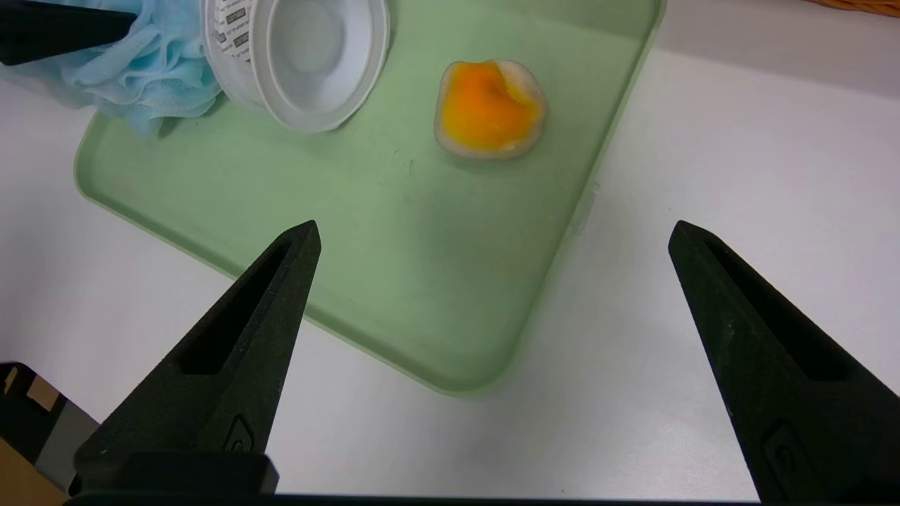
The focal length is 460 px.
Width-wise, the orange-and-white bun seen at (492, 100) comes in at 6 centimetres.
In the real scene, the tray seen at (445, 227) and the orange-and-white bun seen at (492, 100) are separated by 8 centimetres, point to point.
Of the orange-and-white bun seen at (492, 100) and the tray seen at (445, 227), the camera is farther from the tray.
